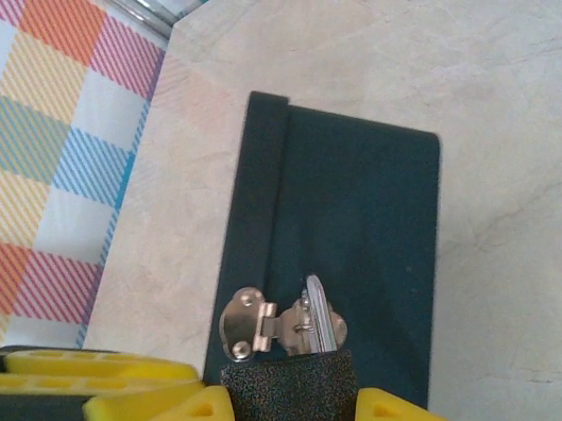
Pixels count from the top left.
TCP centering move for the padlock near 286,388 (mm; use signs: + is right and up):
-2, +6
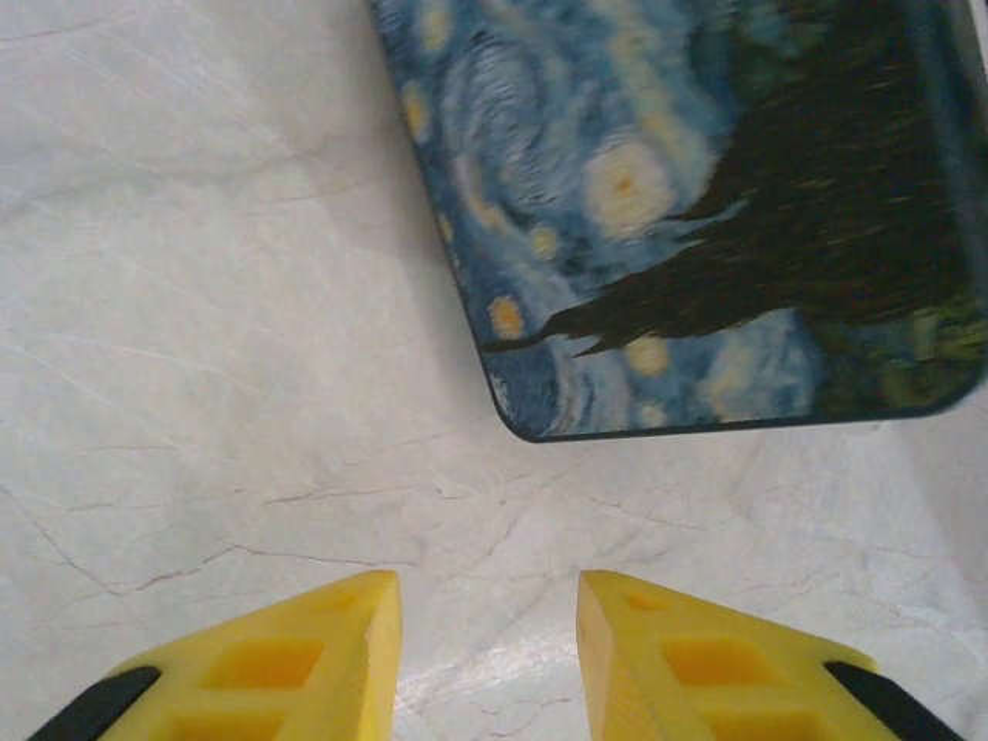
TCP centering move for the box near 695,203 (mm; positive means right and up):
+45, +48
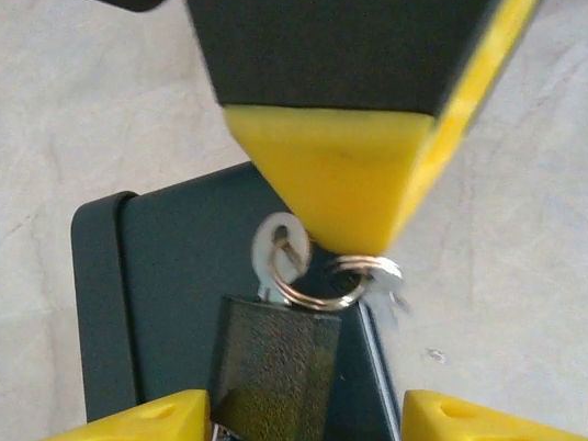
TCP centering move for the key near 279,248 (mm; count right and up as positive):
-7, +25
